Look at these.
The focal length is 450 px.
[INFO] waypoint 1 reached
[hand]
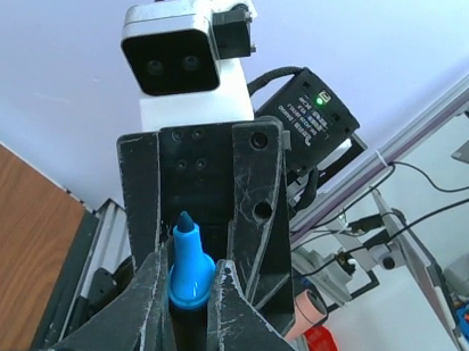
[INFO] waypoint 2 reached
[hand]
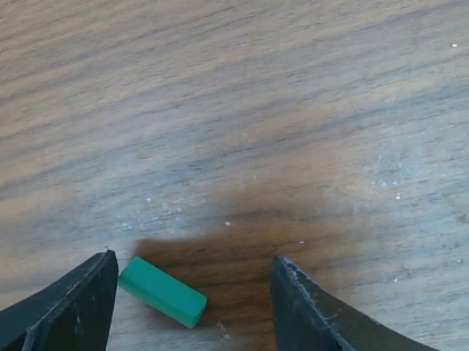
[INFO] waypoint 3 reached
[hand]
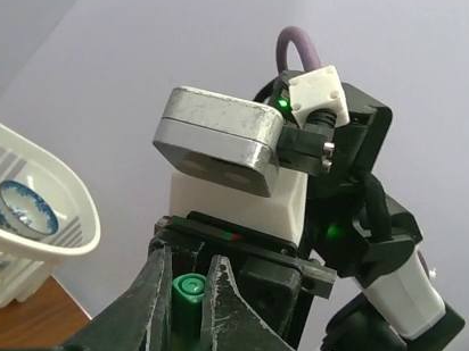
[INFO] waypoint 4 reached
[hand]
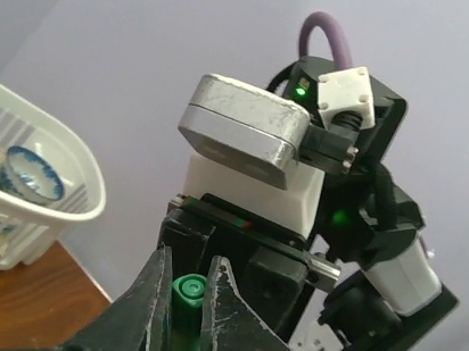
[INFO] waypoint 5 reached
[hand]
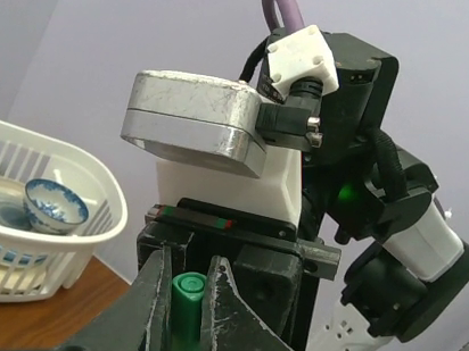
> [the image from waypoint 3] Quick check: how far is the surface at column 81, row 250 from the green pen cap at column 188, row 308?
The distance is about 22.6 inches.
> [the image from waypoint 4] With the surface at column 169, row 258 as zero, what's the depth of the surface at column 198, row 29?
Around 27.8 inches deeper.
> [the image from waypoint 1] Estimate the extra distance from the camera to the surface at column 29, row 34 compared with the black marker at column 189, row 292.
By about 22.1 inches.
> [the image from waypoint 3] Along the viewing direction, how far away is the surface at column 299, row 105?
I'd estimate 6.0 inches.
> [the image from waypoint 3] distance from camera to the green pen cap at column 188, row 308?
3.7 inches, roughly.
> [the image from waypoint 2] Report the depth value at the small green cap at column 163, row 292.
I'd say 5.7 inches.
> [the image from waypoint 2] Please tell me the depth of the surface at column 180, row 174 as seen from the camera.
Around 6.1 inches.
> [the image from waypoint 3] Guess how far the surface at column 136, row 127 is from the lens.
Close to 34.4 inches.
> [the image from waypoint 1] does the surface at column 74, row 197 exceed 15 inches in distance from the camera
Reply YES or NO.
YES.
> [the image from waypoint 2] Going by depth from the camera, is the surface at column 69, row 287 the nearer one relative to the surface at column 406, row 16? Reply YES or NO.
YES.
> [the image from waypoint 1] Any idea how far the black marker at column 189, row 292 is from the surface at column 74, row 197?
28.9 inches
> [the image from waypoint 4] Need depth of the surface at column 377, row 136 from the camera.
It's 9.3 inches away.
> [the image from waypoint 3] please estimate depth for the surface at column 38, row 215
Depth: 28.5 inches.
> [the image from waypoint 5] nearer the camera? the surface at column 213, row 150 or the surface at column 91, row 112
The surface at column 213, row 150 is the nearer one.
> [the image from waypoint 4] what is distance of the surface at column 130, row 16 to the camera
Close to 34.5 inches.
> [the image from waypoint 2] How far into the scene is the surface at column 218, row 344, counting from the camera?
I'd say 6.0 inches.
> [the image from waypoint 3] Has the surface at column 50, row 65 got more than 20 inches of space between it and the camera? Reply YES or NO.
YES.
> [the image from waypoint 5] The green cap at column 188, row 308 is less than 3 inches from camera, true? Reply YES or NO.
NO.
